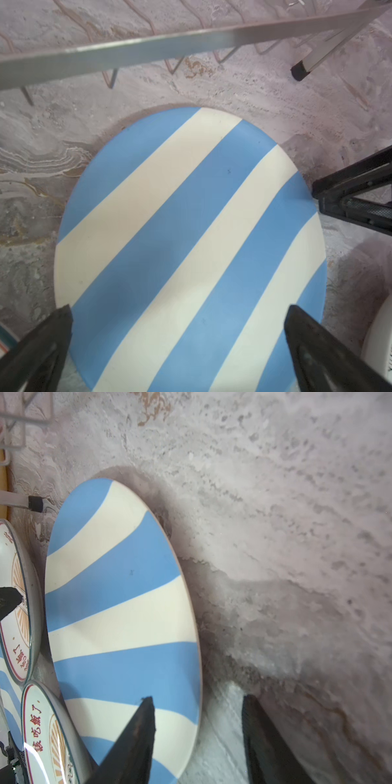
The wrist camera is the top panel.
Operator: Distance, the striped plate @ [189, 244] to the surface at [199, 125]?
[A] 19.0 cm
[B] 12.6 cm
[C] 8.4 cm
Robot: [C] 8.4 cm
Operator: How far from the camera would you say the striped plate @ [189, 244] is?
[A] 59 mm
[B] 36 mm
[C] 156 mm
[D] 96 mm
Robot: [C] 156 mm
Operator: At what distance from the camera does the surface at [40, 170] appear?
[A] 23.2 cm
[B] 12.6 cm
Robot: [B] 12.6 cm
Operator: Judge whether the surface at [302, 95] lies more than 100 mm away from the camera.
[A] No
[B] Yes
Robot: [B] Yes
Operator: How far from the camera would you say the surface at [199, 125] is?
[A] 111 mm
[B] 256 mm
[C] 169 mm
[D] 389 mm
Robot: [C] 169 mm
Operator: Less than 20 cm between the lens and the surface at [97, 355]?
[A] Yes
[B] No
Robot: [A] Yes
